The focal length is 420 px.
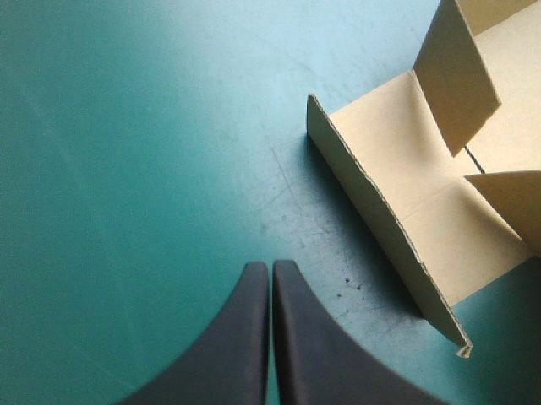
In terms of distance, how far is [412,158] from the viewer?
1.105 ft

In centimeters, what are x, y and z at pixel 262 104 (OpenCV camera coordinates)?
(-0.4, -6.5, 34.9)

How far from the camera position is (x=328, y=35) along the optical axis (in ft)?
1.176

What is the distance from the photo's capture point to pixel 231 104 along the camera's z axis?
1.146ft

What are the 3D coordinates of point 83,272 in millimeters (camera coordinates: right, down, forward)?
(-143, 71, 329)

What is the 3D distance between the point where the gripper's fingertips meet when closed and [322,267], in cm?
21.3

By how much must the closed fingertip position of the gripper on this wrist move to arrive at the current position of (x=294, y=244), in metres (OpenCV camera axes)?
(0.020, 0.018, 0.209)

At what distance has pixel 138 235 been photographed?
33.2 cm

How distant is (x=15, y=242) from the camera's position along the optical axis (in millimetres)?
334

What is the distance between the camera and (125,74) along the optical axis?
355 mm

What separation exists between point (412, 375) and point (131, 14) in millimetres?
370

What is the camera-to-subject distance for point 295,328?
81 millimetres

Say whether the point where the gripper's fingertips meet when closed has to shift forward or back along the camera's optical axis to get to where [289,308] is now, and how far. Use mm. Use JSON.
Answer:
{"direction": "back", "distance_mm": 31}

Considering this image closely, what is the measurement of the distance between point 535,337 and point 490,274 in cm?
5.6

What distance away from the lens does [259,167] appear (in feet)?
1.115

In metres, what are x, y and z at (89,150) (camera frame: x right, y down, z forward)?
(-0.146, -0.025, 0.345)

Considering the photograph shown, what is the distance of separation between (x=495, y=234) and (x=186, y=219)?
24.1cm

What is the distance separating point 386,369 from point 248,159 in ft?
0.916

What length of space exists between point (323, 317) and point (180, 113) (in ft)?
0.946

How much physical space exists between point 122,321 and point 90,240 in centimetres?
6.8

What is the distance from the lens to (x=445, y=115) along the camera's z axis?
12.39 inches

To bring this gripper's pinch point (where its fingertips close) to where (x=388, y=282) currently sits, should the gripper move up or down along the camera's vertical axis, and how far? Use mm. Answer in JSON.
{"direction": "down", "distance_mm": 46}
